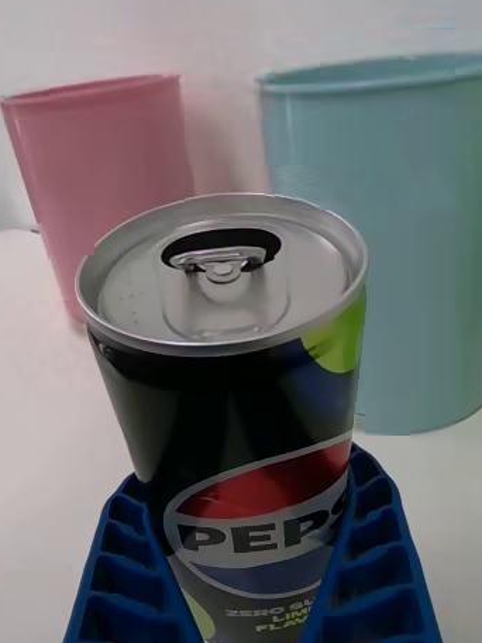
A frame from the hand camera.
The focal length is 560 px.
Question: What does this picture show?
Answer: Ribbed blue gripper fingers hold an opened black Pepsi can in front of a pink bin and a light blue bin on a white surface.

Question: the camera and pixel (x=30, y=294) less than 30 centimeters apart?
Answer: no

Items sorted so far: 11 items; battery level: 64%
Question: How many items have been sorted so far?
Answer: So far, 11 items have been sorted.

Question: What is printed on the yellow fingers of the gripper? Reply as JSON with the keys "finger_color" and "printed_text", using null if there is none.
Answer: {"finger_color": "blue", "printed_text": null}

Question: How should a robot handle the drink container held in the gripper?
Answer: Keep it upright and grip it gently, since it is open and could spill or dent.

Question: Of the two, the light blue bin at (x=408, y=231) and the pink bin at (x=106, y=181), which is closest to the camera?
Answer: the light blue bin

